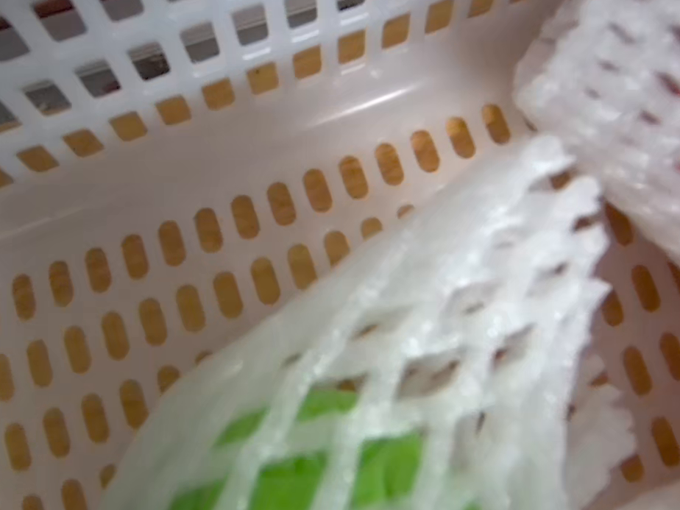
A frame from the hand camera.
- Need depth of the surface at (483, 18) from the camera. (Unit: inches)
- The depth of the surface at (483, 18) is 4.6 inches.
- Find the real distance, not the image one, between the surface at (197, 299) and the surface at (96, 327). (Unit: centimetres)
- The 3D distance between the surface at (197, 299) and the surface at (96, 327) comes to 2.4 centimetres.
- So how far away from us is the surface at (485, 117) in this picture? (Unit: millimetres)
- Seen from the camera, the surface at (485, 117) lies at a depth of 123 millimetres.
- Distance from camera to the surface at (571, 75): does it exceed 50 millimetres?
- yep
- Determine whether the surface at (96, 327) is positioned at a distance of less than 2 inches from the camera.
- nope
